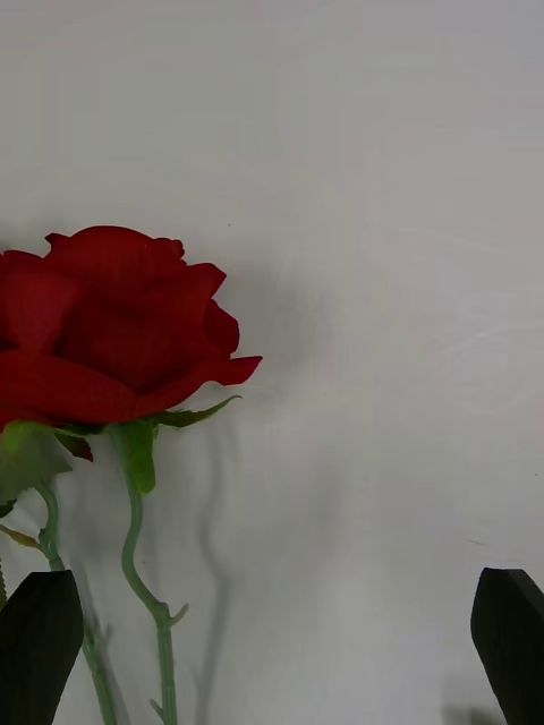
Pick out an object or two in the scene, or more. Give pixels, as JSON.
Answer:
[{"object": "rose", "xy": [112, 329]}]

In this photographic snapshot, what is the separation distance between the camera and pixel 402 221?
17.3 centimetres

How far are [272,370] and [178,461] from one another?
0.193 feet

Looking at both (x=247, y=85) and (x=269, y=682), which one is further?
(x=269, y=682)

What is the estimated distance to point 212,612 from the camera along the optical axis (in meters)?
0.21

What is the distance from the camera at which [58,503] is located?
206 millimetres

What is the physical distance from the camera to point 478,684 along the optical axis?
198mm

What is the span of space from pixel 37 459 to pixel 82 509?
32mm

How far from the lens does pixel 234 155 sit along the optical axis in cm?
17.6

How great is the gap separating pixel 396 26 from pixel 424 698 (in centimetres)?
28.3

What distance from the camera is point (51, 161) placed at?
0.602 ft

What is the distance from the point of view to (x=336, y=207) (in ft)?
0.57

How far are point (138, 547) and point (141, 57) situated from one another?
0.21m

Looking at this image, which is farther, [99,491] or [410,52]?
[99,491]

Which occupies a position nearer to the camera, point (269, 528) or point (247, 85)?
point (247, 85)

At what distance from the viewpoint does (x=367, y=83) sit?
0.549 feet

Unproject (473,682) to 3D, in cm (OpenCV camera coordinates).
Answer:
(9.3, 14.4, 19.8)

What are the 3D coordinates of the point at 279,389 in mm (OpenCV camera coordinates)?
(6, 11, 188)
